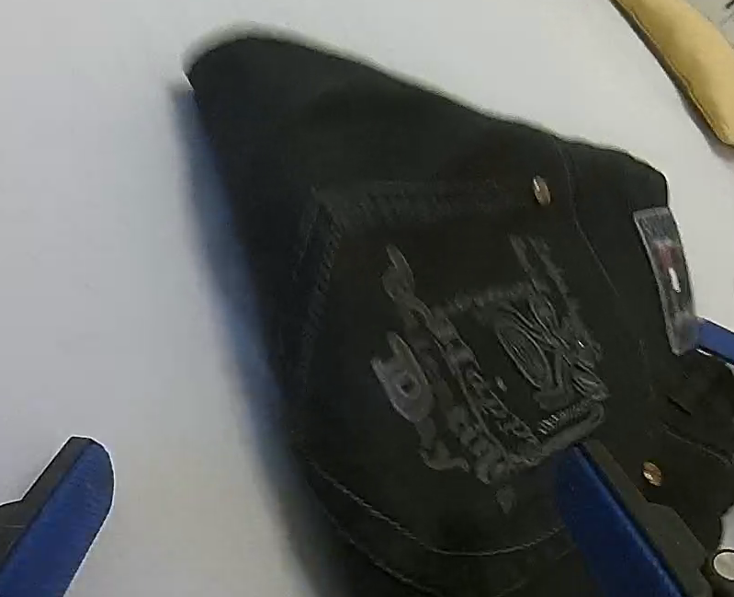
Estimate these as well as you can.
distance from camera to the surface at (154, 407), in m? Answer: About 0.150 m.
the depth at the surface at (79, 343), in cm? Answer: About 14.4 cm.
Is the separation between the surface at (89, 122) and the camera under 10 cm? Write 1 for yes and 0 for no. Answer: 0
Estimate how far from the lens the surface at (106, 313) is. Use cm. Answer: About 15.4 cm.
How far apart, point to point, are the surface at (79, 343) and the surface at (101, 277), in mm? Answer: About 23 mm.
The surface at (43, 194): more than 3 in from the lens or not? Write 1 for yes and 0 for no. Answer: 1
